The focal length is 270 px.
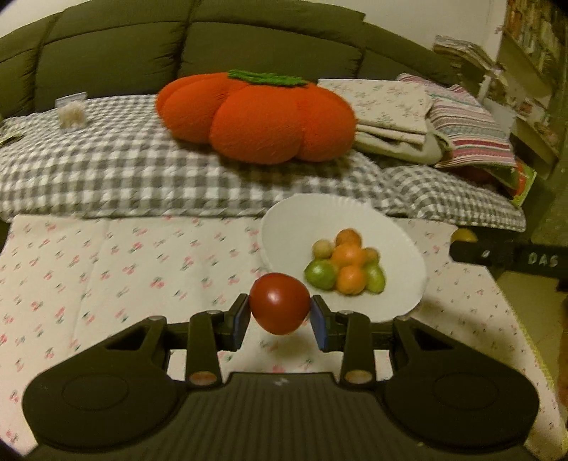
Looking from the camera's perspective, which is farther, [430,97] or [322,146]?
[430,97]

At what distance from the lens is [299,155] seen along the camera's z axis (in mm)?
380

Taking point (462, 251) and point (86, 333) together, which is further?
point (86, 333)

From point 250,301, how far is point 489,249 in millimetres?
159

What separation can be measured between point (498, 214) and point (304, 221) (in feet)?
1.957

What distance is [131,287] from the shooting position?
24.9cm

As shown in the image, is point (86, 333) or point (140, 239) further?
point (140, 239)

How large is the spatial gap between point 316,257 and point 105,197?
295 mm

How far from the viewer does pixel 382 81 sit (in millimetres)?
602

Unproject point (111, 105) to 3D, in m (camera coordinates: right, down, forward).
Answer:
(-0.449, -0.354, 0.530)

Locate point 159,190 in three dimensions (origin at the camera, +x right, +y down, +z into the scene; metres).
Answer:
(-0.163, -0.065, 0.327)

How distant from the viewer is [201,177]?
1.143ft

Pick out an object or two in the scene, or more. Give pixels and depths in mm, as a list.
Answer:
- white paper plate (295, 220): 344 mm
- big orange pumpkin cushion (259, 117): 321 mm
- red tomato (279, 303): 140 mm
- cherry-print cloth (106, 262): 263 mm
- checked blanket (106, 170): 309 mm

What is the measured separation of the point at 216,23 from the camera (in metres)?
0.615

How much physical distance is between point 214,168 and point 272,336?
241 mm

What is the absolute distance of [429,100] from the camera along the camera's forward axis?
55.1 centimetres

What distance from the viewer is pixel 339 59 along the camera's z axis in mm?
706

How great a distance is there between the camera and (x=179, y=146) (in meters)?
0.367
